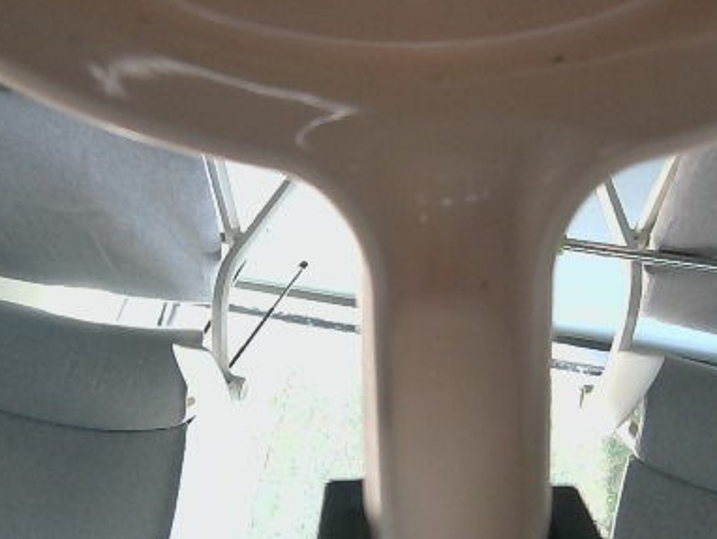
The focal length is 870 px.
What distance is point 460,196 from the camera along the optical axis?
13.5 cm

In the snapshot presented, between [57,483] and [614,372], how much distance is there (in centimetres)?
82.2

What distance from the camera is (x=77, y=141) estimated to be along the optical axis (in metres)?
1.106

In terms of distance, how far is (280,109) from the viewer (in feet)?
0.500

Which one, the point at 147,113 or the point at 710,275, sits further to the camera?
the point at 710,275

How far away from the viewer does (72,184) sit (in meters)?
1.170

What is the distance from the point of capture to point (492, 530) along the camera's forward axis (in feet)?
0.430

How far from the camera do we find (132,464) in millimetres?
1300

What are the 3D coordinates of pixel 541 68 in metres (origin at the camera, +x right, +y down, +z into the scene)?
(0.033, -0.037, 0.160)

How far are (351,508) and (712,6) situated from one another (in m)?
0.111

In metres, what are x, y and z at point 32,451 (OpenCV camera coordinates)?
(-0.489, 0.274, 1.304)

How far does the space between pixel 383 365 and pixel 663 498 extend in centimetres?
110.5

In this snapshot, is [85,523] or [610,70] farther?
[85,523]

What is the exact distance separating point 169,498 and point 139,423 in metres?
0.122

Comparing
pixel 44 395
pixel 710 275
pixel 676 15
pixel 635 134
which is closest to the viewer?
pixel 635 134

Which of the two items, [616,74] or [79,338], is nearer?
[616,74]

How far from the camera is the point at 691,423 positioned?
1.128 metres

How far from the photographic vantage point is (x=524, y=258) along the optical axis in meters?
0.134

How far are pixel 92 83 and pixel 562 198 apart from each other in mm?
78

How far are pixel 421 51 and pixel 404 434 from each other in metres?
0.077

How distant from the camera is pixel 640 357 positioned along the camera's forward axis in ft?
3.369

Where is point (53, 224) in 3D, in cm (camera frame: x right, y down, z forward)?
(-42.7, -6.2, 124.0)

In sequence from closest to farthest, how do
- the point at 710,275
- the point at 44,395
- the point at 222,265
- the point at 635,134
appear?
1. the point at 635,134
2. the point at 710,275
3. the point at 222,265
4. the point at 44,395
